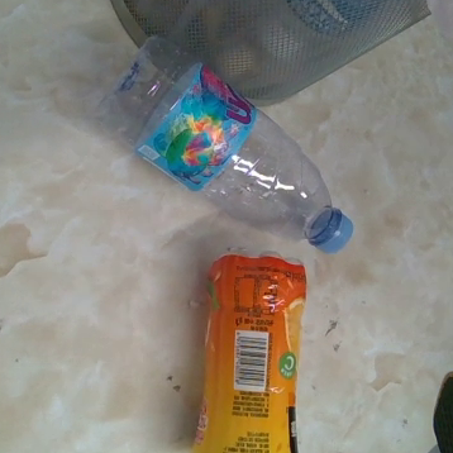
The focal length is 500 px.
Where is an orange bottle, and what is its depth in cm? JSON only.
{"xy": [251, 371], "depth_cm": 28.3}
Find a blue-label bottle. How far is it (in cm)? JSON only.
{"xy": [213, 137], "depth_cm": 30.0}
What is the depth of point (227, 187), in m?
0.32
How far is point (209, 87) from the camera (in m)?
0.30
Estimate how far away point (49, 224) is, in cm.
31.0
